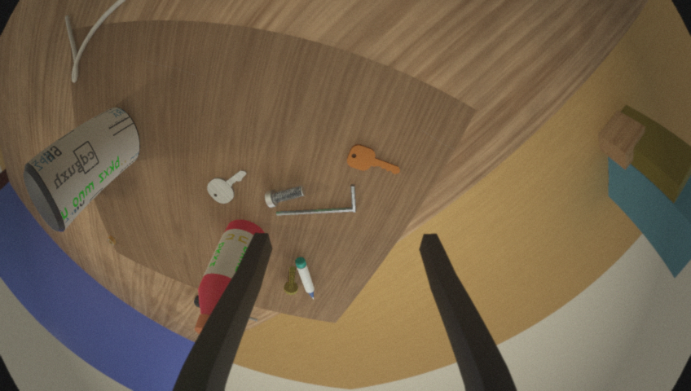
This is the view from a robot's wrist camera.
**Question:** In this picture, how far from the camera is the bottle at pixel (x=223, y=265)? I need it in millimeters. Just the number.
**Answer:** 181

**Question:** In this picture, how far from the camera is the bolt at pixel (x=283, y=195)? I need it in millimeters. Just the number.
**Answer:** 201

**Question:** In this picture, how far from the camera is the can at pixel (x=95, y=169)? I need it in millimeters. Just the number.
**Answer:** 115

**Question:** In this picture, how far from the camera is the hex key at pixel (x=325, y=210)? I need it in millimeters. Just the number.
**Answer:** 221

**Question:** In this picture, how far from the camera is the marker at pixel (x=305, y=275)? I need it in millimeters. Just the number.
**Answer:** 268

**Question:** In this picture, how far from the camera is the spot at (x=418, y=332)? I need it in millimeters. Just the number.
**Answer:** 2069

